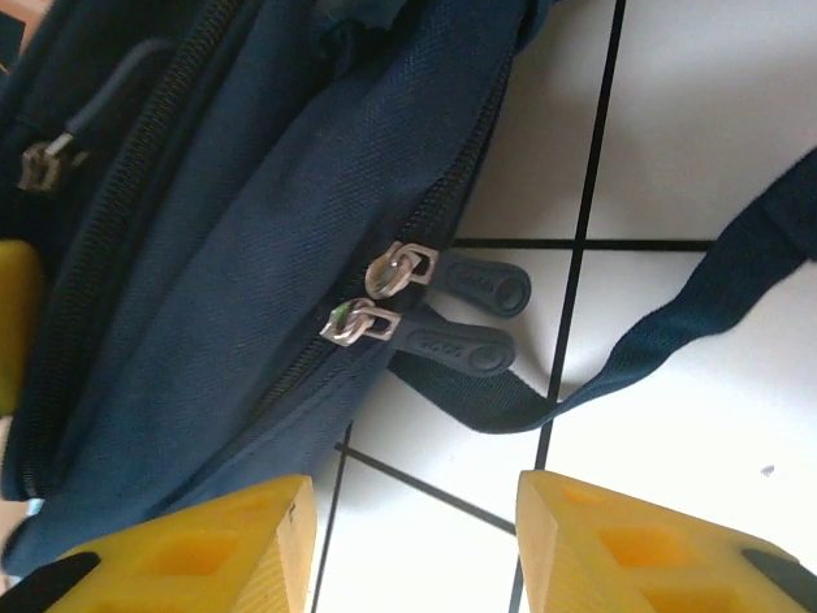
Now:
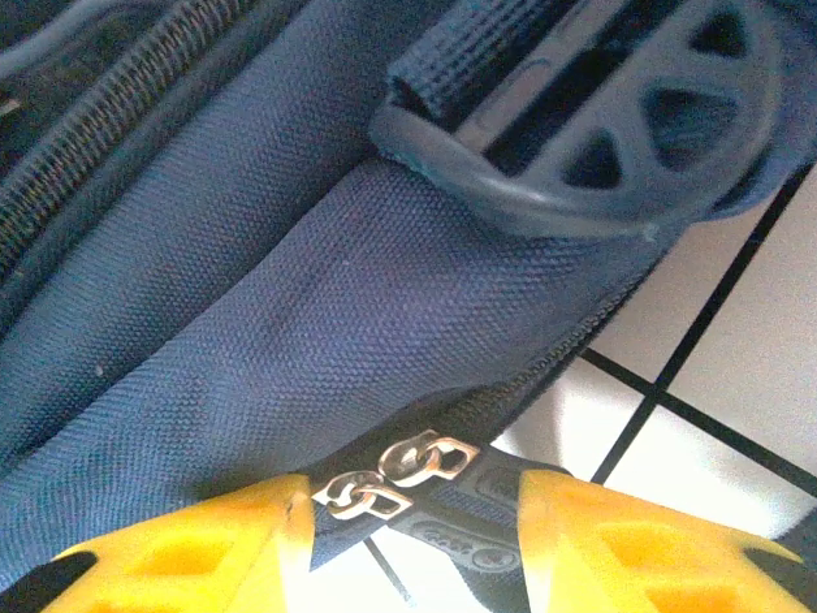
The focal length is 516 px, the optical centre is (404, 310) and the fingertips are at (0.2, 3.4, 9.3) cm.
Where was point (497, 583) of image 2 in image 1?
[495, 394]
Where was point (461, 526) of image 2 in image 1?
[448, 330]
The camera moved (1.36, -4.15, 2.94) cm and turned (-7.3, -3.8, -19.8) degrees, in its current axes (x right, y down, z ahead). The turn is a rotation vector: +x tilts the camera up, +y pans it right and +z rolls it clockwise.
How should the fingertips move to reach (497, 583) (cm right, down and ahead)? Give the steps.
In image 1: (495, 394)
Lens distortion: small
With the camera's turn undone = (495, 394) rotated by (7.3, 3.8, 19.8) degrees = (506, 361)
Shift in y = 361 - 583 = -222 px
Pixels from centre = 361 - 310 = 51 px
Depth = (focal length * move down - pixels from centre * move ahead) / shift = (516 * (-4.15) - 51 * 2.94) / (-222) = (-2141.4 - 149.94) / (-222) = -2291.34 / (-222) = 10.3 cm
Right of the camera = (x - centre x) * depth / focal length = (497 - 404) * 10.3 / 516 = 1.9 cm
Down from the camera = (y - centre y) * depth / focal length = (583 - 310) * 10.3 / 516 = 5.4 cm
From the fingertips = (right, down, depth) - fingertips = (1.9, 5.4, 10.3) - (0.2, 3.4, 9.3) = (1.7, 2.0, 1.0) cm
Between the fingers? no
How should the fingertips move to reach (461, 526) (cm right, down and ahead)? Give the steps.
In image 1: (448, 330)
Lens distortion: small
With the camera's turn undone = (448, 330) rotated by (7.3, 3.8, 19.8) degrees = (484, 285)
Shift in y = 285 - 526 = -241 px
Pixels from centre = 285 - 310 = -25 px
Depth = (focal length * move down - pixels from centre * move ahead) / shift = (516 * (-4.15) - (-25) * 2.94) / (-241) = (-2141.4 - (-73.5)) / (-241) = -2067.9 / (-241) = 8.6 cm
Right of the camera = (x - centre x) * depth / focal length = (461 - 404) * 8.6 / 516 = 0.9 cm
Down from the camera = (y - centre y) * depth / focal length = (526 - 310) * 8.6 / 516 = 3.6 cm
From the fingertips = (right, down, depth) - fingertips = (0.9, 3.6, 8.6) - (0.2, 3.4, 9.3) = (0.7, 0.2, -0.7) cm
Between the fingers? yes
